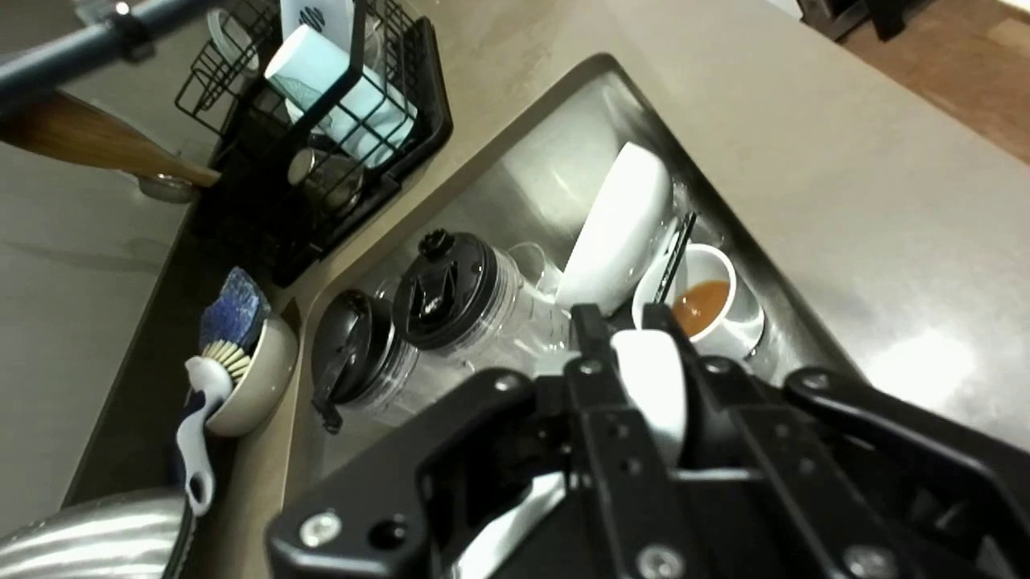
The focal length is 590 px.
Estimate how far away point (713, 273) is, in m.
0.467
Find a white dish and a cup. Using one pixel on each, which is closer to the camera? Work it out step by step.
White dish: pixel (631, 219), depth ≈ 48.9 cm
Cup: pixel (731, 336), depth ≈ 43.5 cm
Depths: 43.5 < 48.9
Answer: cup
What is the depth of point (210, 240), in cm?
65.0
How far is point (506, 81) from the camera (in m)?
0.578
